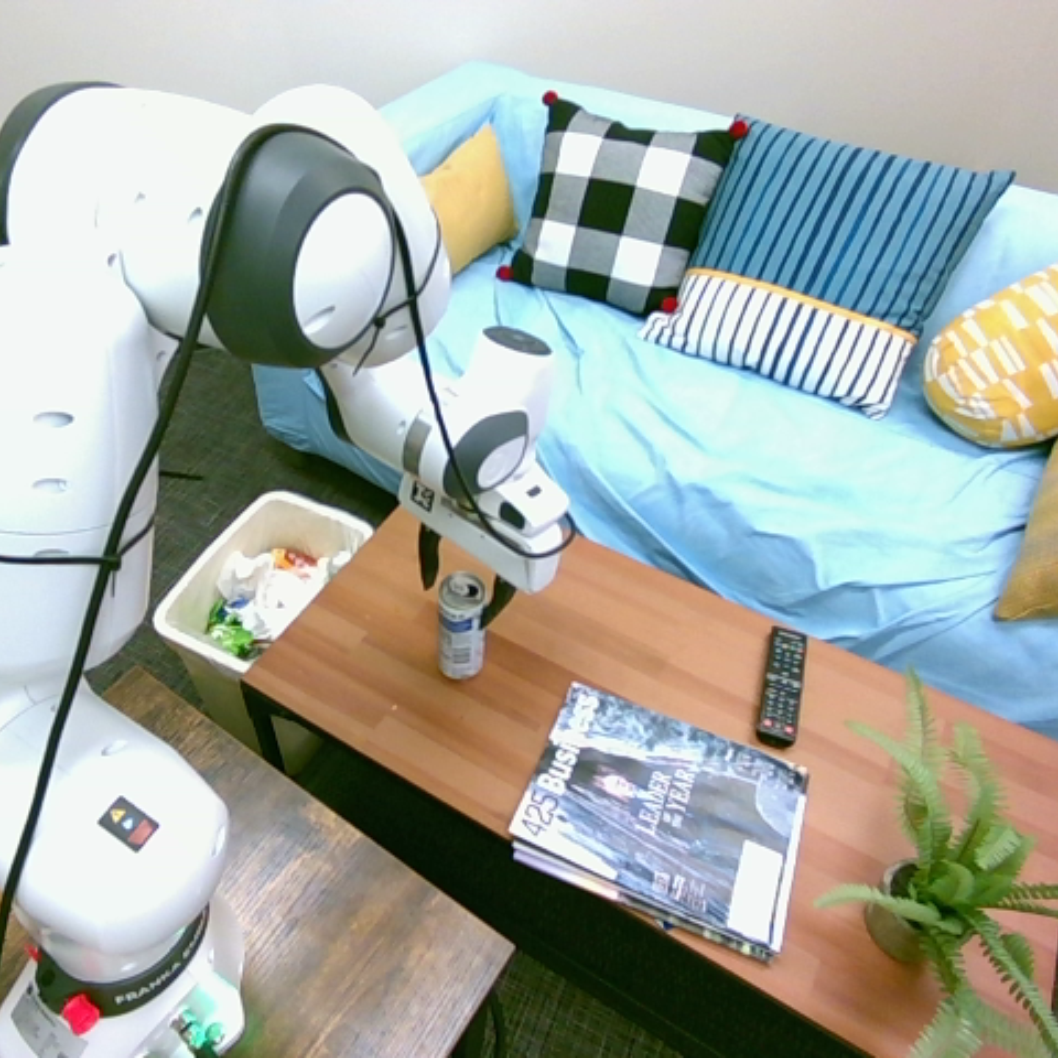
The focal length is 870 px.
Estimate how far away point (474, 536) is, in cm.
93.0
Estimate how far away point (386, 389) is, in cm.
78.0
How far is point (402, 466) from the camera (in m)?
0.790
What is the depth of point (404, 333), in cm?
56.4
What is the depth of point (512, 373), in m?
0.778
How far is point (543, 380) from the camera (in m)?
0.803
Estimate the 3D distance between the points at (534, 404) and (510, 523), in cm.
12.4
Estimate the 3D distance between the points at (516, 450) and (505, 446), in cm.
2.4
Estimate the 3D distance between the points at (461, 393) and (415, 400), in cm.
4.1
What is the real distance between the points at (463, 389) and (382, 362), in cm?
18.6
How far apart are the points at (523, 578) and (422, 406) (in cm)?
23.7
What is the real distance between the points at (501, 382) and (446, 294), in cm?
21.1
